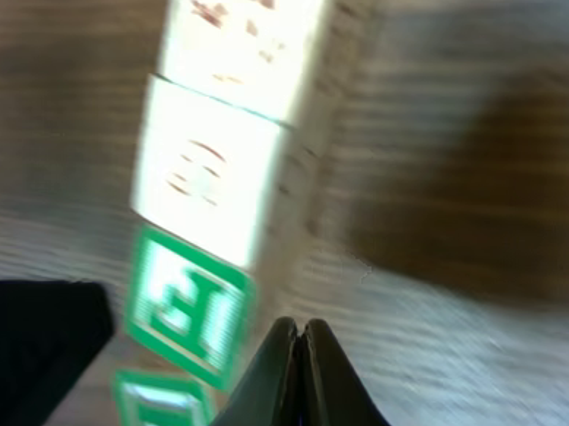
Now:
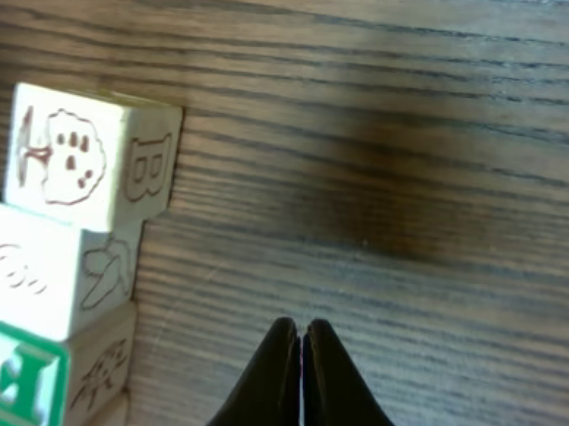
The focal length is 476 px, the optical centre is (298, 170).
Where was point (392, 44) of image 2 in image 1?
out of view
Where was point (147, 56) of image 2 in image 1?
out of view
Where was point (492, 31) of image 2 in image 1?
out of view
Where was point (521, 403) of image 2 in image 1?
out of view
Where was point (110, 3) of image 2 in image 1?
out of view
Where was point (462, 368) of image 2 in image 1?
out of view
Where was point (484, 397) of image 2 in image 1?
out of view
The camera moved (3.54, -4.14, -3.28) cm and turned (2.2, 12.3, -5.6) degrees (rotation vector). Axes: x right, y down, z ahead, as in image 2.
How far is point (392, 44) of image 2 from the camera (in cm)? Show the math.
In image 1: out of view, so can't triangulate
Depth by eye ≈ 11.8 cm
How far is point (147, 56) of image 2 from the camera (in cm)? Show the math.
In image 1: out of view, so can't triangulate
Depth by eye ≈ 13.4 cm
